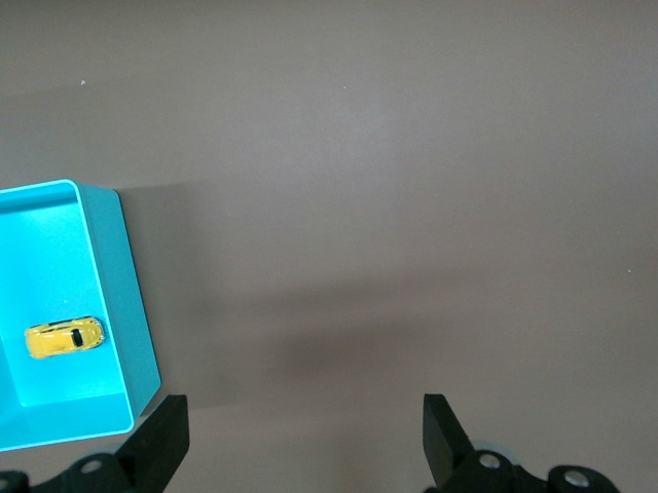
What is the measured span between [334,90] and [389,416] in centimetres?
48.1

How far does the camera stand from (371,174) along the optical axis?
55.1cm

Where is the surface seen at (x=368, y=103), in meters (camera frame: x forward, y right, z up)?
(0.537, 0.049, 0.200)

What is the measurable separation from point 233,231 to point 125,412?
0.289 meters

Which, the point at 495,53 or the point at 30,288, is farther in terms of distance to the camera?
the point at 30,288

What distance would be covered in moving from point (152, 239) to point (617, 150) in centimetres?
66.1

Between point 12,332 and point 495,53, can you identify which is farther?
point 12,332

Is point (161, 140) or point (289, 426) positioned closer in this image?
point (161, 140)

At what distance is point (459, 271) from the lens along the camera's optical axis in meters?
0.571

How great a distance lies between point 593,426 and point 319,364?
1.416 ft

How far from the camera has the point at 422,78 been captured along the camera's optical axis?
0.532m

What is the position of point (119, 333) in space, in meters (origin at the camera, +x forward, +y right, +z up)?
(0.499, -0.268, -0.104)

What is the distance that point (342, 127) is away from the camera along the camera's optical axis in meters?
0.542

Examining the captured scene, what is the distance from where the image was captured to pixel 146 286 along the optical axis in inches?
22.79

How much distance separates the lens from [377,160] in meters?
0.549

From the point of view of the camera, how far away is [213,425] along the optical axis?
611 millimetres

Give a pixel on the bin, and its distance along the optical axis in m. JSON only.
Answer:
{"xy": [129, 308], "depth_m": 0.535}

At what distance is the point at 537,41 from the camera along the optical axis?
52.3cm
